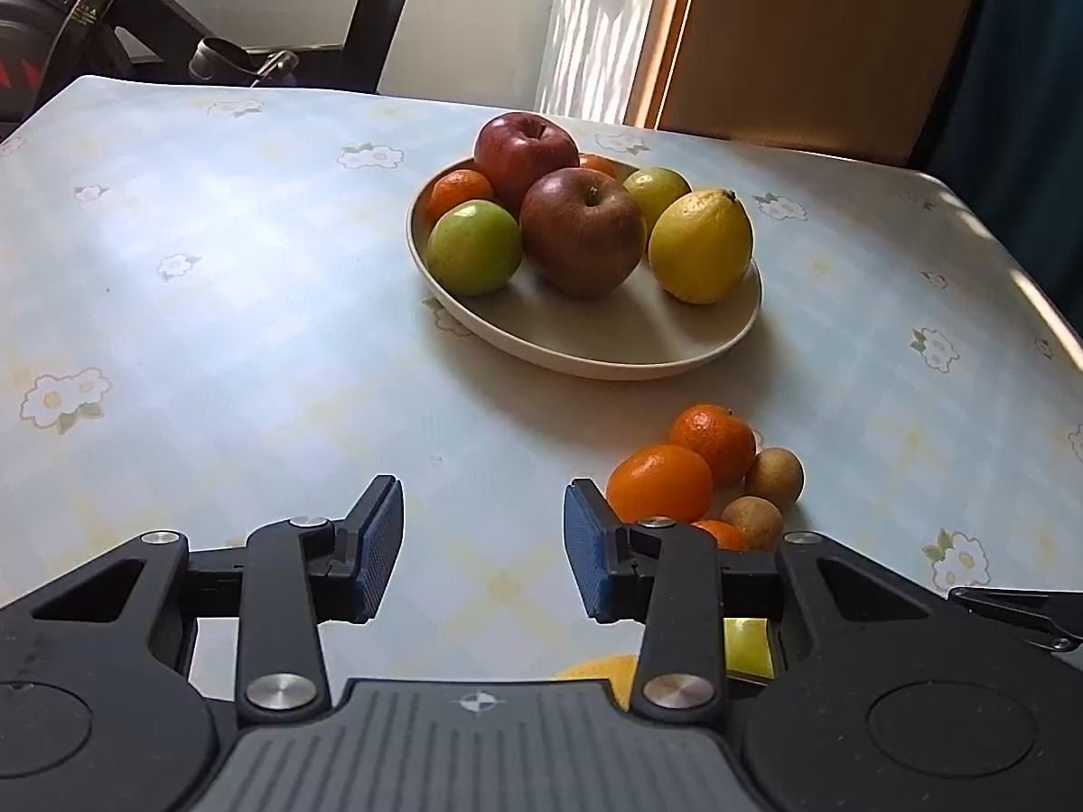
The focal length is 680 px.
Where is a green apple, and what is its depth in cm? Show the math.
Pixel: (474, 246)
Endpoints: (429, 272), (518, 227)
Size in pixels = sqrt((518 - 429)**2 + (272 - 227)**2) = 100 px
Actual size ~ 4.8 cm
Depth = focal length * actual size / size in pixels = 680 * 4.8 / 100 = 32.6 cm
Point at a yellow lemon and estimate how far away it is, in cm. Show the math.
Pixel: (700, 246)
Endpoints: (670, 206), (735, 287)
Size in pixels = sqrt((735 - 670)**2 + (287 - 206)**2) = 104 px
Actual size ~ 5.5 cm
Depth = focal length * actual size / size in pixels = 680 * 5.5 / 104 = 36.0 cm
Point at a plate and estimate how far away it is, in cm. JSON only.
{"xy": [635, 335], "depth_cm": 34.1}
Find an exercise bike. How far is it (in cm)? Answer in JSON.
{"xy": [38, 9], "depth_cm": 70.6}
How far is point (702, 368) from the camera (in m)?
0.336
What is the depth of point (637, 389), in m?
0.319
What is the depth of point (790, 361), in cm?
34.8
